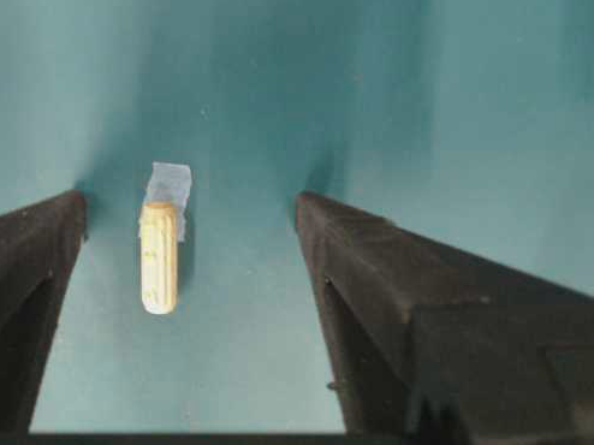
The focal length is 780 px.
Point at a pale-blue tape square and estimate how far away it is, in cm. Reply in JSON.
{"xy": [170, 179], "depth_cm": 18.2}
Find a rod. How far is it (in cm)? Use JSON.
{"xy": [160, 255], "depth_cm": 18.0}
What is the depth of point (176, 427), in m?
0.200
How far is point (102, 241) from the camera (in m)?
0.187
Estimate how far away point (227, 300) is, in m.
0.190
